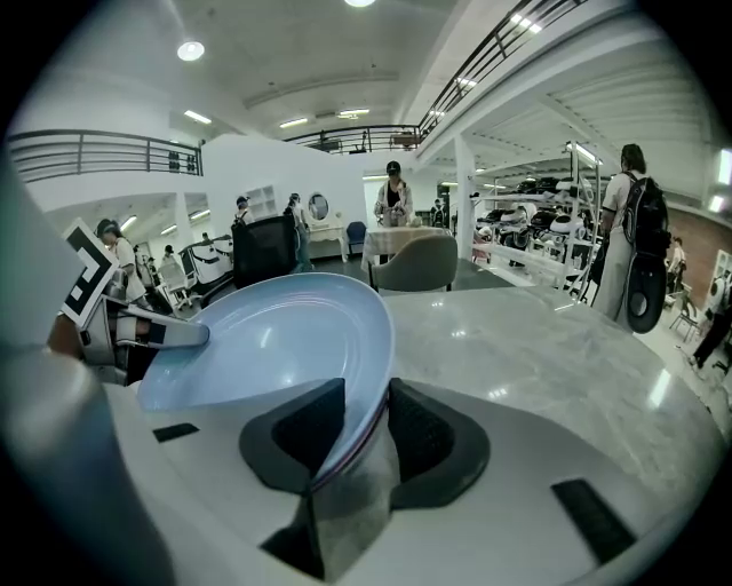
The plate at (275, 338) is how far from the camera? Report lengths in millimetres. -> about 167 mm
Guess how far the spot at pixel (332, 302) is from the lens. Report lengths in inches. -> about 6.8 in
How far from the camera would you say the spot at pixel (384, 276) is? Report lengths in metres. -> about 0.818 m
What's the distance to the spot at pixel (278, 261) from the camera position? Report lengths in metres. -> about 0.995 m
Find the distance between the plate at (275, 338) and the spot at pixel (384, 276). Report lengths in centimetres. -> about 68.9 cm
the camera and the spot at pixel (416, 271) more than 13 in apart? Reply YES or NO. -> YES
